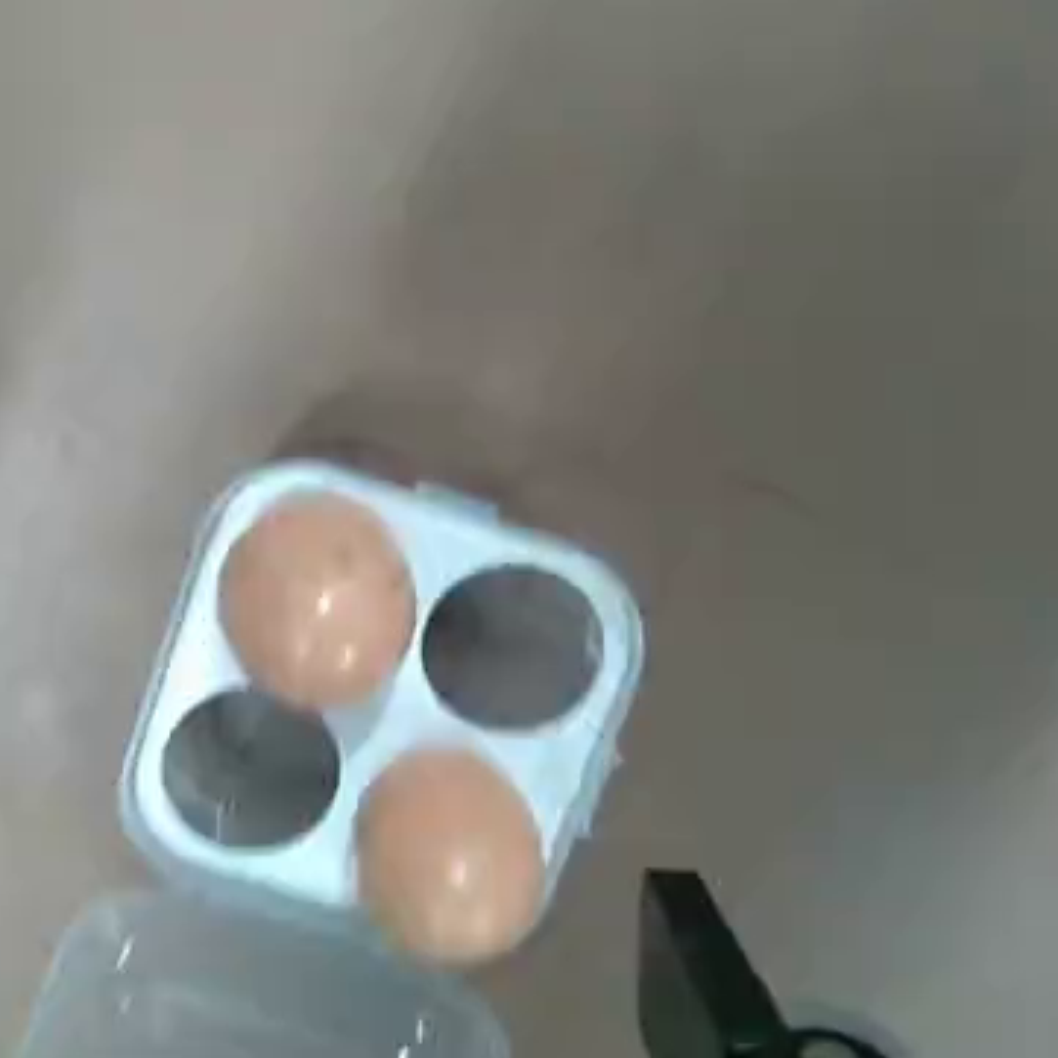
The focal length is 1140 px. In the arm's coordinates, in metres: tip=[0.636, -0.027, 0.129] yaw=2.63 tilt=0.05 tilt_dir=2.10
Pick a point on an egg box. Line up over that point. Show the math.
Egg box: at (241, 783)
Where the gripper would land: (323, 705)
Error right in the picture ≈ -0.020 m
Error up in the picture ≈ -0.030 m
Picture right, in the arm's axes = (cos(yaw), sin(yaw)) = (cos(2.63), sin(2.63)) = (-0.872, 0.490)
Picture up, in the arm's axes = (-sin(yaw), cos(yaw)) = (-0.490, -0.872)
Move = error right × picture right + error up × picture up = -0.020 × (-0.872, 0.490) + (-0.030) × (-0.490, -0.872) = (0.032, 0.016) m
Target = tip + move = (0.636, -0.027) + (0.032, 0.016) = (0.668, -0.011) m
Length of the move = √(0.032² + 0.016²) = 0.036 m
Lined up before the move (within 0.02 m)? 0.036 ≥ 0.02, so no
